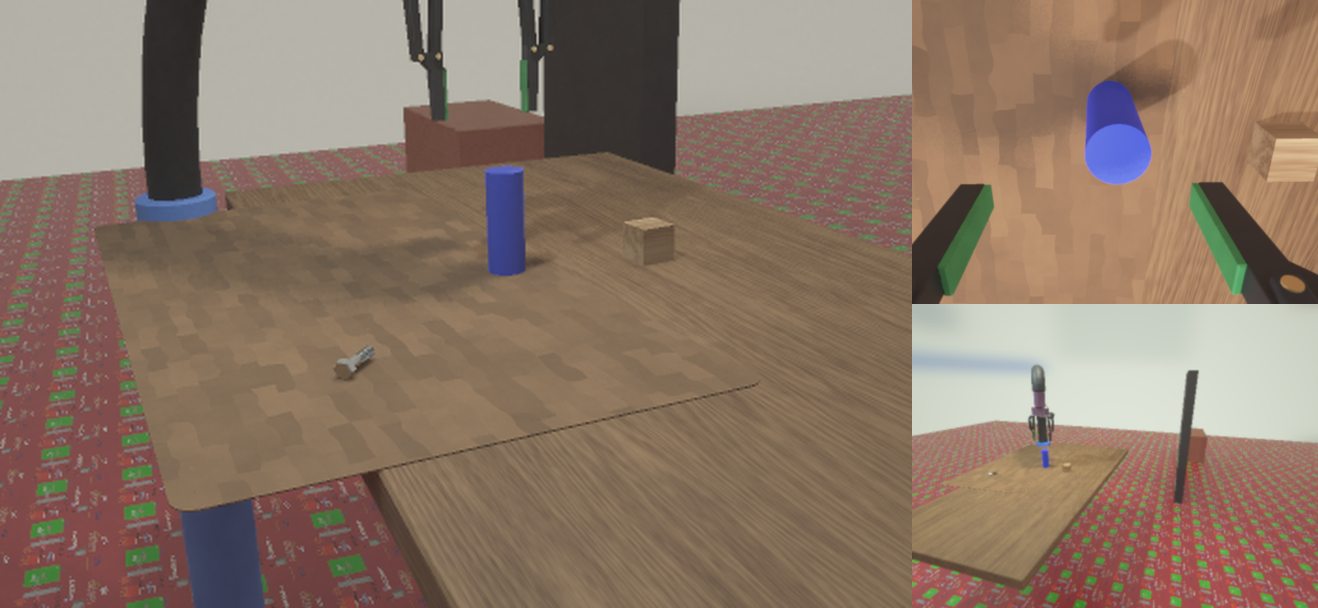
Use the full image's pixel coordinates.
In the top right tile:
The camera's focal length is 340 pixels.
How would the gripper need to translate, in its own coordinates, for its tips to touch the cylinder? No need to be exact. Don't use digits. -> right twelve millimetres, then up five millimetres, then forward forty-six millimetres
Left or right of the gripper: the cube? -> right
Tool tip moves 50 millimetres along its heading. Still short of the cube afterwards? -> yes
